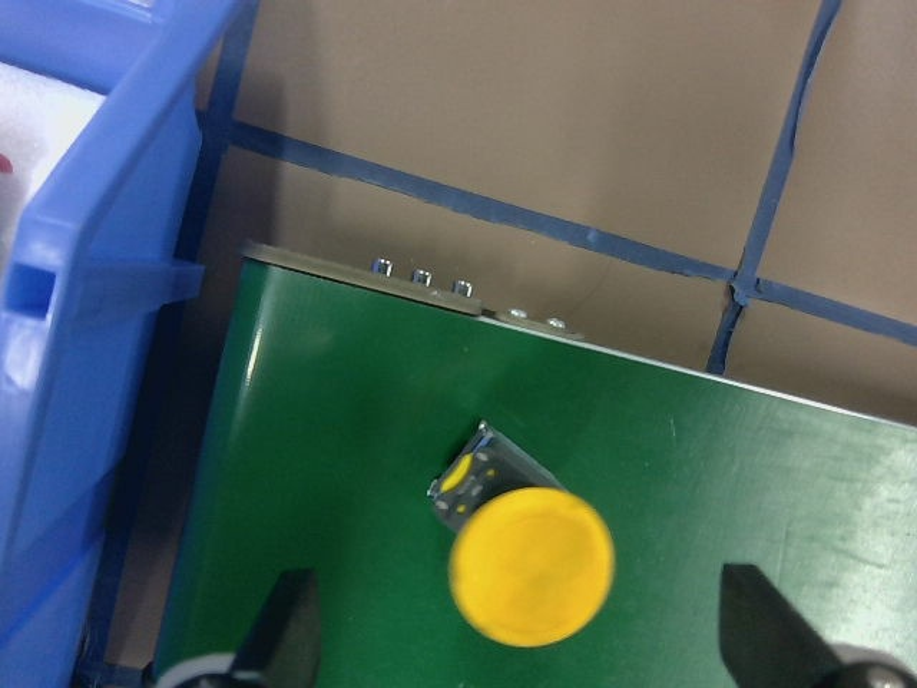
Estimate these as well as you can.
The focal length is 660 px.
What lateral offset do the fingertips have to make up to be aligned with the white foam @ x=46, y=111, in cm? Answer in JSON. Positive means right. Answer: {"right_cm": -15.9}
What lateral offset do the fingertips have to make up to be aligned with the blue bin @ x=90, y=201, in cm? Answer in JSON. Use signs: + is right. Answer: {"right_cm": -9.4}
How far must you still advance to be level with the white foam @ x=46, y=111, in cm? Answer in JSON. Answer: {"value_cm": 8.6}
